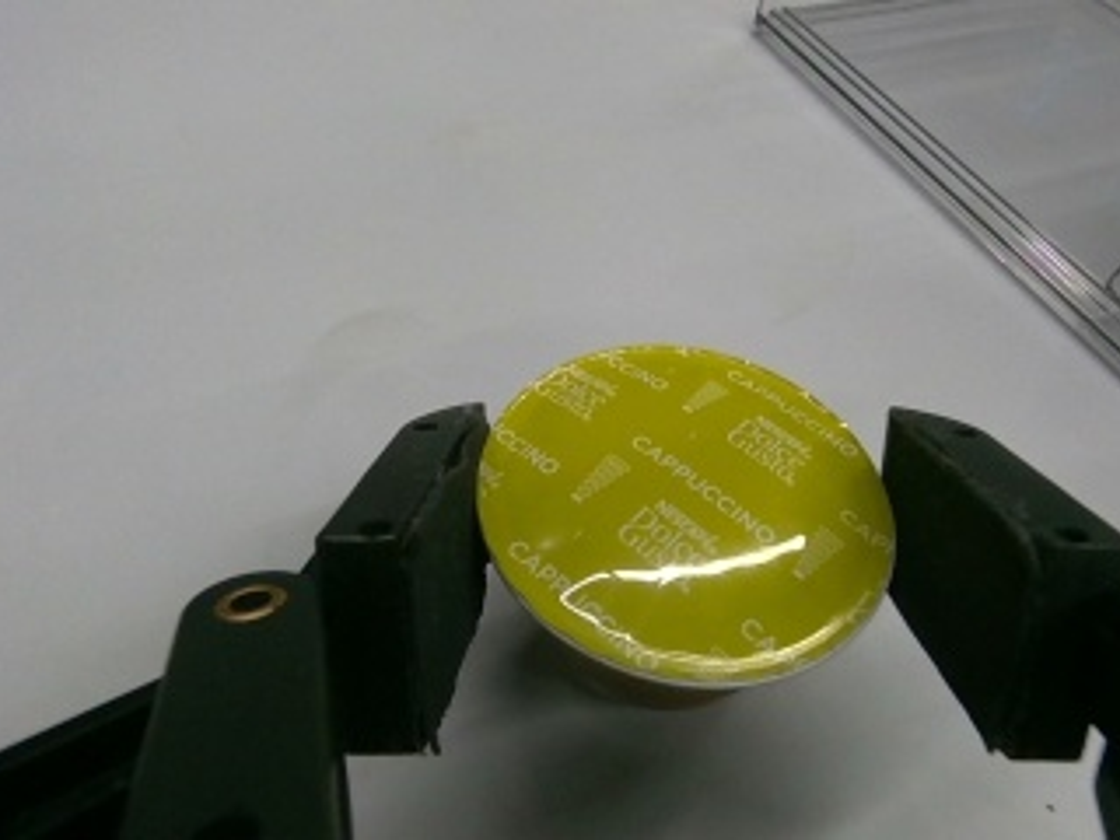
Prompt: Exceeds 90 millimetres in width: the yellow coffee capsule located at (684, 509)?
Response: no

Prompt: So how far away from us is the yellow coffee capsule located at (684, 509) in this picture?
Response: 9.2 centimetres

